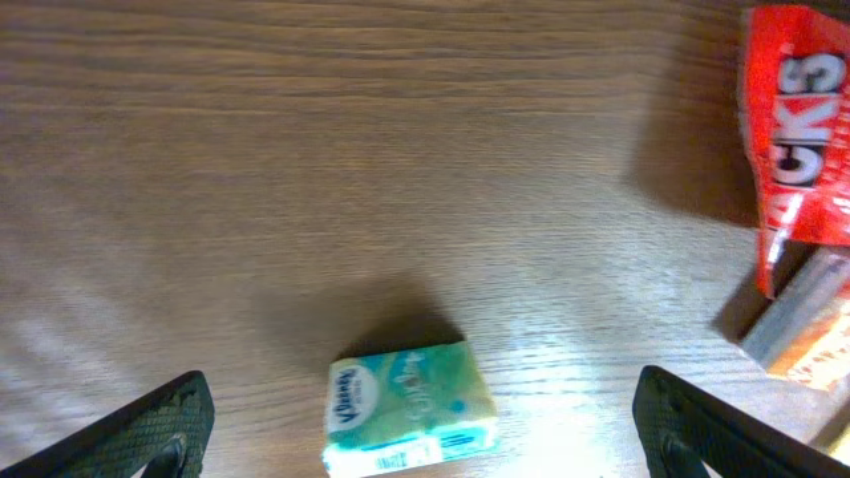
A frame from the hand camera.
Q: An instruction says 'move ___ from the red crinkly plastic packet at (792,90) to reach the barcode at (396,458)' in the camera's view. Which word would make it wrong, left or right?
A: right
Q: If the photo were rotated 90 degrees counterclockwise, would the barcode at (396,458) appear below or above the red crinkly plastic packet at (792,90)?
A: below
